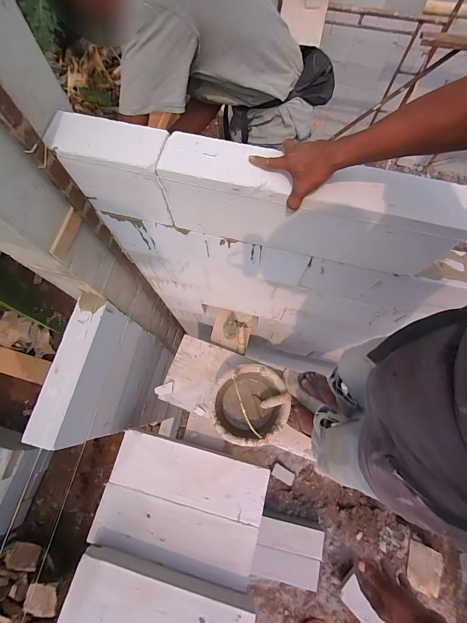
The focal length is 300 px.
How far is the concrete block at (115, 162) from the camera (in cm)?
68.5
